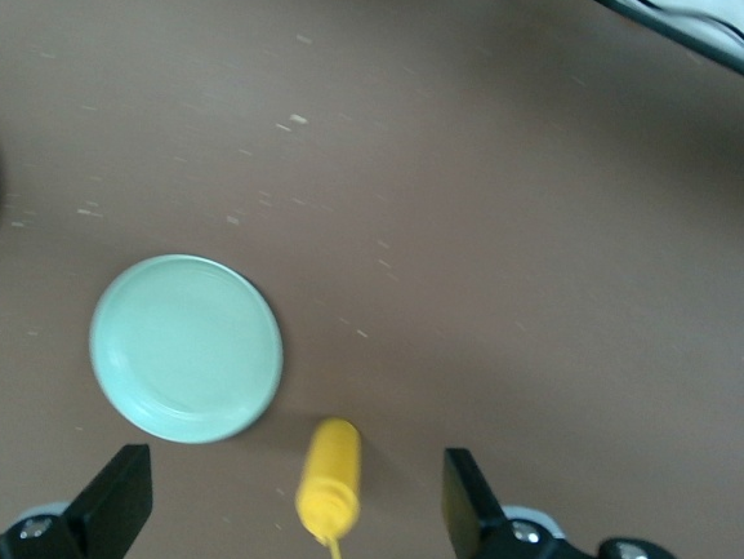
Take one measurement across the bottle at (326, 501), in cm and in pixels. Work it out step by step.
Actual size ≈ 5.2 cm
Edge pixels: (295, 501), (359, 501)
Size in the image = 359 - 295 = 64 px
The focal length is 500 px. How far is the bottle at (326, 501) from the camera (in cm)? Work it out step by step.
Depth = focal length * actual size / size in the image = 500 * 5.2 / 64 = 40.6 cm
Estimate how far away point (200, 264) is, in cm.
50.6
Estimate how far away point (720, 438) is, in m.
0.508
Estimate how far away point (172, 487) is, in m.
0.558
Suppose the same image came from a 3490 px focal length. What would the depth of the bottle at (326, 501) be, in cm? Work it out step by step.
Depth = focal length * actual size / size in the image = 3490 * 5.2 / 64 = 283.6 cm
